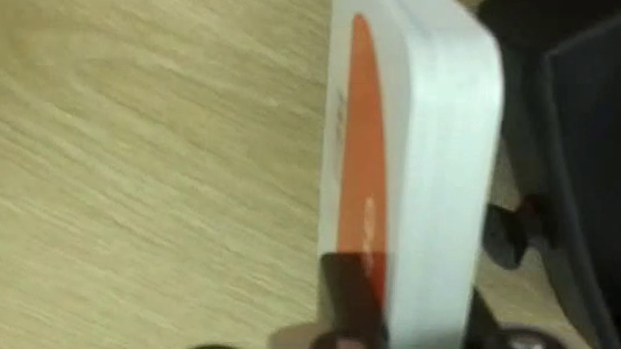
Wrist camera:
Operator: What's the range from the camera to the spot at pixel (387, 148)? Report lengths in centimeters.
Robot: 14.0 centimeters
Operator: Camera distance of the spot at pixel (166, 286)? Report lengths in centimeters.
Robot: 33.4 centimeters
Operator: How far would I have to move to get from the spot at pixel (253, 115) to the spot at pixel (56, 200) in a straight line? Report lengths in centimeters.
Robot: 8.2 centimeters
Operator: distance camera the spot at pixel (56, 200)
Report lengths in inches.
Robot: 12.5 inches
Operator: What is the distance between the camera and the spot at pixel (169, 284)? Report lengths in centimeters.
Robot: 33.4 centimeters
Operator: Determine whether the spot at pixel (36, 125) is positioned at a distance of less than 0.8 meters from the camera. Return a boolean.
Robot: true
